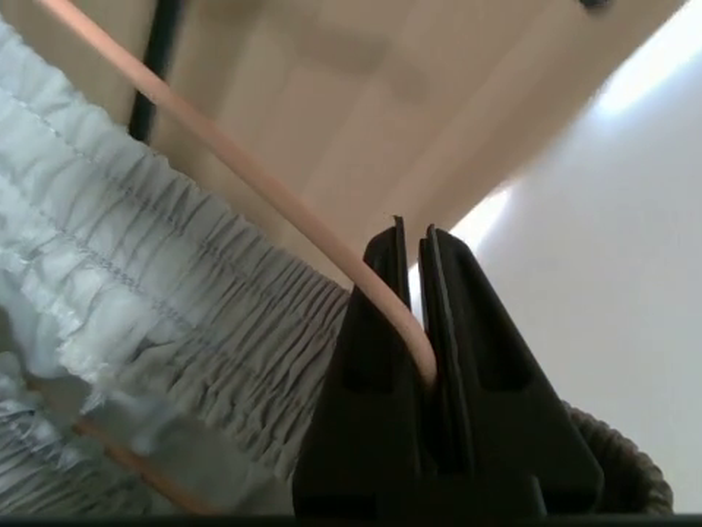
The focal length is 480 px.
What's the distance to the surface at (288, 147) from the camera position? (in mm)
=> 878 millimetres
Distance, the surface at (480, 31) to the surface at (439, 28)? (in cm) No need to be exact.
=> 7 centimetres
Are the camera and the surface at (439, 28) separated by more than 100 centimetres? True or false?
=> false
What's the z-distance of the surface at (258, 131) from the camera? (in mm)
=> 833 millimetres
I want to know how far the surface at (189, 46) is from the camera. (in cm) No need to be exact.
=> 67 centimetres
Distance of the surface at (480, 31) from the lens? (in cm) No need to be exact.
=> 74 centimetres
